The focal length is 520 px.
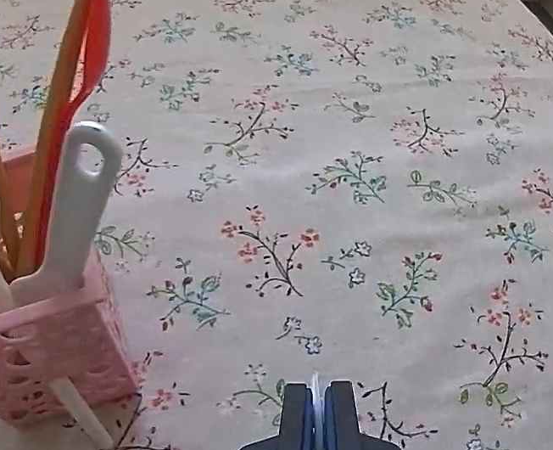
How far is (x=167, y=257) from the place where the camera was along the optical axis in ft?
0.928

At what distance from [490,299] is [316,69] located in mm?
222

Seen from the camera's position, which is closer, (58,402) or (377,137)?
(58,402)

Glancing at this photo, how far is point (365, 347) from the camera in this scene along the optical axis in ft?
0.847

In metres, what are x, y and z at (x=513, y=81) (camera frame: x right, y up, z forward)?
(0.203, 0.129, 0.411)

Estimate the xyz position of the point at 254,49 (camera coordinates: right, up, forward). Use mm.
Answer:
(-19, 142, 409)

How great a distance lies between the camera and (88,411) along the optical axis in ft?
0.689

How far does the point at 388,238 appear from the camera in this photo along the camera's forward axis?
0.300m

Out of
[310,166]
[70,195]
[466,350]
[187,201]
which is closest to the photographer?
[70,195]

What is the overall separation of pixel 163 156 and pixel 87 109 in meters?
0.078

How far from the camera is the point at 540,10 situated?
1146 millimetres

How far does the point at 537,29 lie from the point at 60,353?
522 mm

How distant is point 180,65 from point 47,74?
0.359ft

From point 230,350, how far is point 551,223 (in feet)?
0.741

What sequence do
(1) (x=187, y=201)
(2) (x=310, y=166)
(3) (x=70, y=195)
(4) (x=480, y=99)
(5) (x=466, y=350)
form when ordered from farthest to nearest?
(4) (x=480, y=99), (2) (x=310, y=166), (1) (x=187, y=201), (5) (x=466, y=350), (3) (x=70, y=195)

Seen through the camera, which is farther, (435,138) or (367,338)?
(435,138)

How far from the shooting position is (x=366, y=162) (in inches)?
13.17

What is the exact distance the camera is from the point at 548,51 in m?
0.446

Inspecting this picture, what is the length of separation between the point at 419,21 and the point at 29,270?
1.336 ft

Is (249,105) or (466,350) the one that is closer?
(466,350)

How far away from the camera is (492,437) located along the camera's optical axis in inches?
9.10

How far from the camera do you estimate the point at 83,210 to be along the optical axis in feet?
0.440

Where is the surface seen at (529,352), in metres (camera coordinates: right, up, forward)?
(0.140, -0.070, 0.260)
